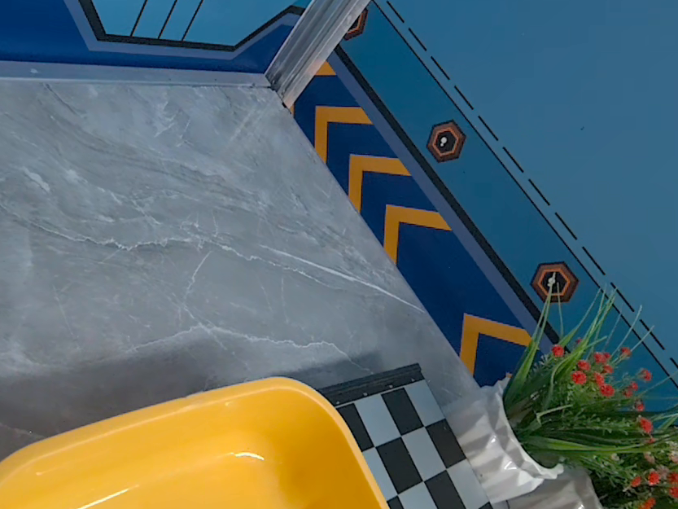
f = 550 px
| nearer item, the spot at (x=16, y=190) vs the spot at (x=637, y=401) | spot at (x=16, y=190) |
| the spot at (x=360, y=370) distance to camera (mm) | 531 |
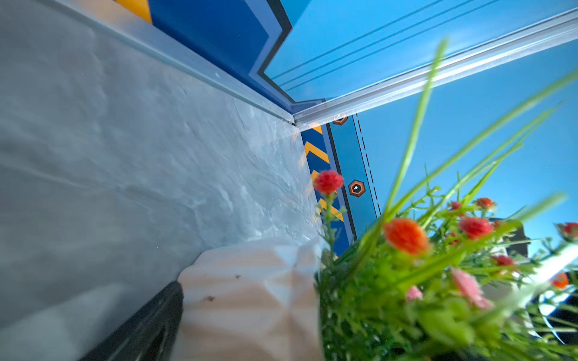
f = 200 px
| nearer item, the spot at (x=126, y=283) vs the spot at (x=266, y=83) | spot at (x=126, y=283) |
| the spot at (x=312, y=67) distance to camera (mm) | 331 |
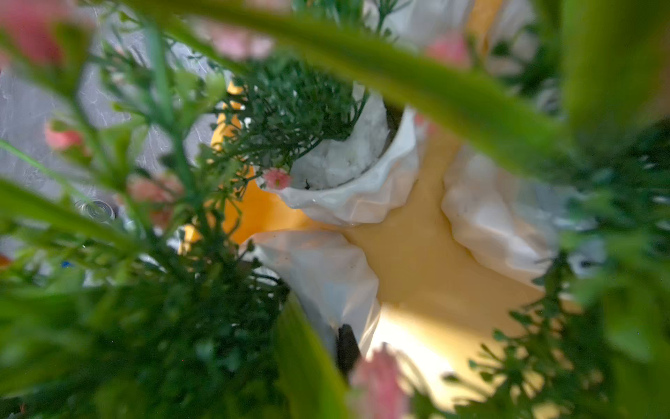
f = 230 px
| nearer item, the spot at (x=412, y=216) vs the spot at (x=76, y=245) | spot at (x=76, y=245) |
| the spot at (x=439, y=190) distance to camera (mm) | 161 |
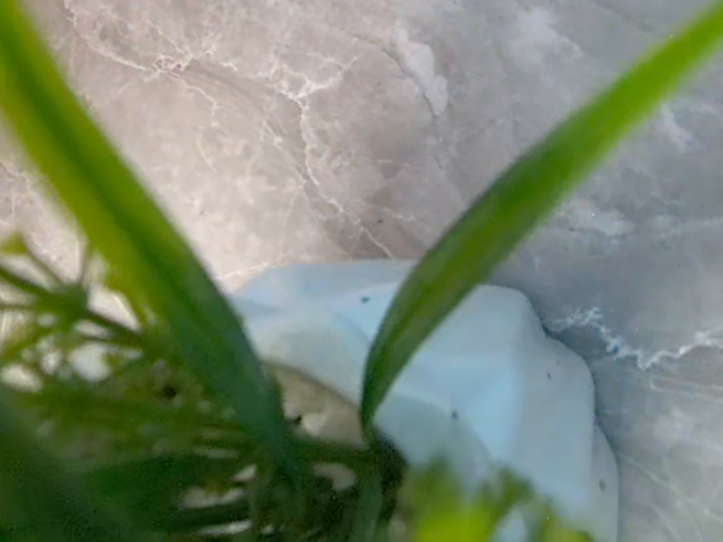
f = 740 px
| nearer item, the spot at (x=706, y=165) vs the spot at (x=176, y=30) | spot at (x=706, y=165) |
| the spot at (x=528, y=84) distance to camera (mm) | 171 |
